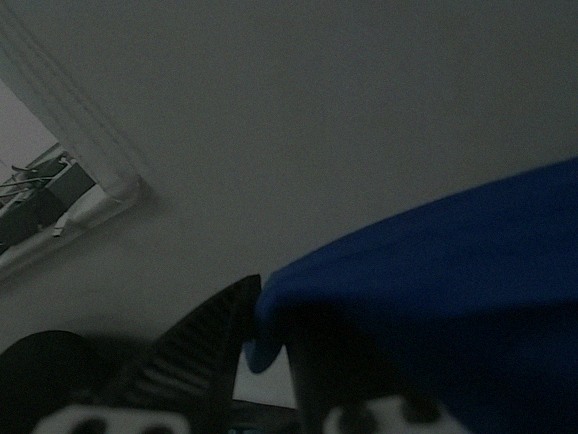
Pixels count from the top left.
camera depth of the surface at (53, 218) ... 64.0 cm
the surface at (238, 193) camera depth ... 56.9 cm
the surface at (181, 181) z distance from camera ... 56.7 cm
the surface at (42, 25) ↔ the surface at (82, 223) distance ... 27.5 cm
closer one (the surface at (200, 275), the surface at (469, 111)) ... the surface at (469, 111)
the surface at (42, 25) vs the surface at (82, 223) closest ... the surface at (42, 25)
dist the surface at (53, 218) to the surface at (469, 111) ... 60.8 cm
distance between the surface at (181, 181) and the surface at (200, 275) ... 17.3 cm
